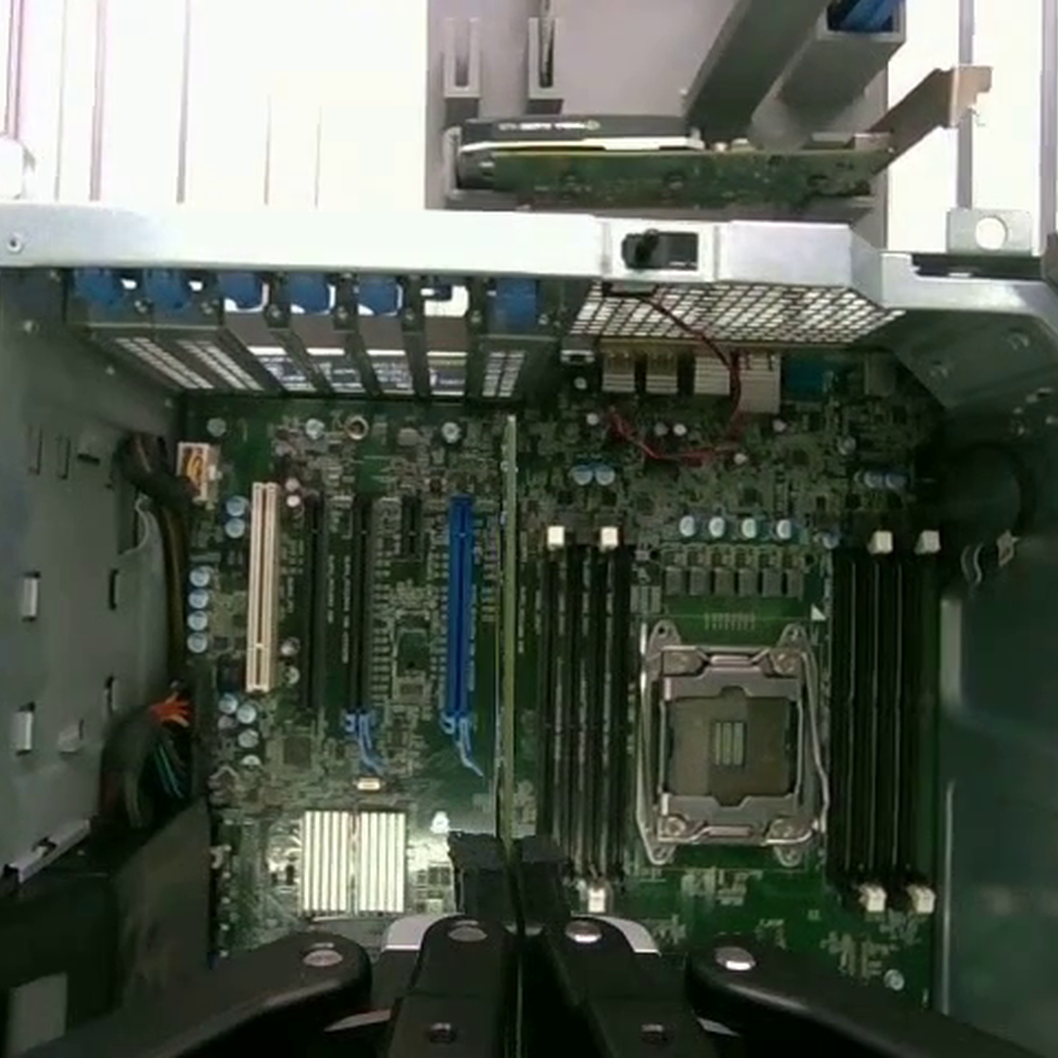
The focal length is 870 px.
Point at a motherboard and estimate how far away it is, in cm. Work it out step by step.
Position in the image: (613, 618)
Edges: (215, 671), (931, 677)
Span in pixels = sqrt((931 - 215)^2 + (677 - 671)^2) = 716 px
True span: about 30.4 cm
Depth = focal length * true span / span in pixels = 870 * 30.4 / 716 = 36.9 cm
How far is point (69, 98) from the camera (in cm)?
39.2
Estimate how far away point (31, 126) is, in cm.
39.1
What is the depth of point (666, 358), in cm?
35.6
